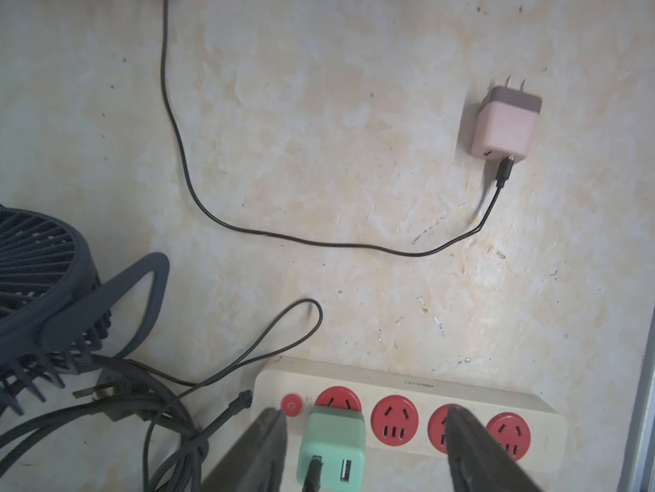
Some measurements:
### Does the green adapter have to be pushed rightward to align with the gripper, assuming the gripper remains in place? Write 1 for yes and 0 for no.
1

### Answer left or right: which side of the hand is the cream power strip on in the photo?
right

